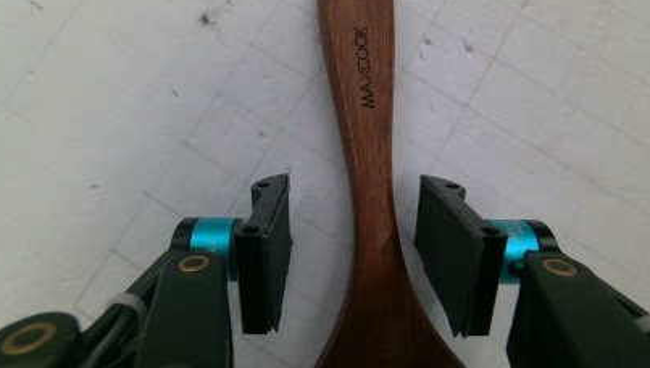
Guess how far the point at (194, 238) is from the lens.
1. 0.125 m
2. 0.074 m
2
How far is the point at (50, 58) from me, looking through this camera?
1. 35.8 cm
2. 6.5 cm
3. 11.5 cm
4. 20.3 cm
3
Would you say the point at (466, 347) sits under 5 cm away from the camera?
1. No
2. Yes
1
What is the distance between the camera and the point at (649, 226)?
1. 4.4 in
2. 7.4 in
1
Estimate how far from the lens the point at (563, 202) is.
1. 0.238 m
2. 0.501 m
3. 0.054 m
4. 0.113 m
4
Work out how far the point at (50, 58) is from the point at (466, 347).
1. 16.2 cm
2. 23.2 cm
1
